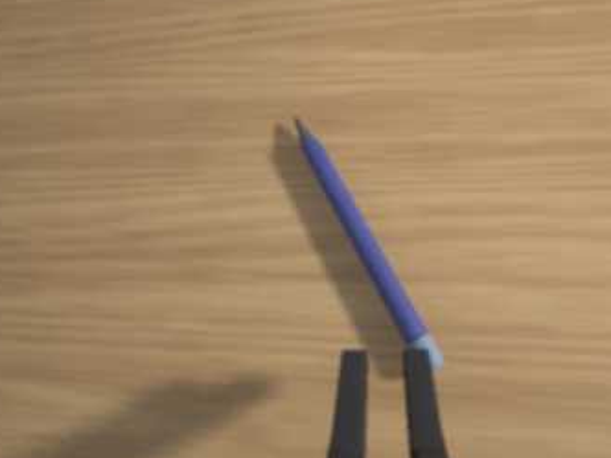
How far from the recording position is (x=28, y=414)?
0.197 metres

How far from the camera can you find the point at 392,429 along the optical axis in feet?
0.497

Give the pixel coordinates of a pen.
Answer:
(367, 247)

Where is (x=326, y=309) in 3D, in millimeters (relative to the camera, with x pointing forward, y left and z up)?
(169, -9, -28)

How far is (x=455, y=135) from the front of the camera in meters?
0.171

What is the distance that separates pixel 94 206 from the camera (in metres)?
0.216

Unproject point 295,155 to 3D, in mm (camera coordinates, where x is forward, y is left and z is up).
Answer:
(191, 3, 31)

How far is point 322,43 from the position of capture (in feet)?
0.667

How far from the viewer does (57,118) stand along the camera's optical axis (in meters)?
0.240

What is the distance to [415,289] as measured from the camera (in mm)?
160

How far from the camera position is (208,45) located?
8.83 inches
